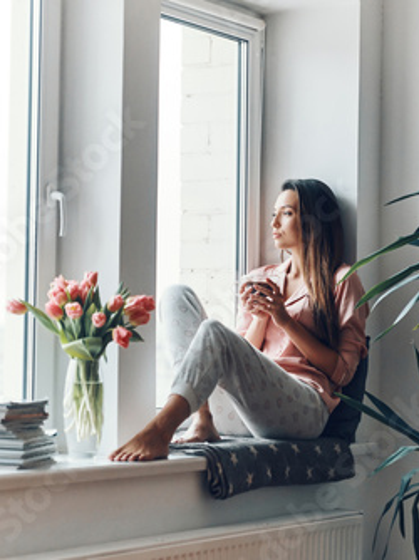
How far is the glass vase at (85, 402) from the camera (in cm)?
287.1
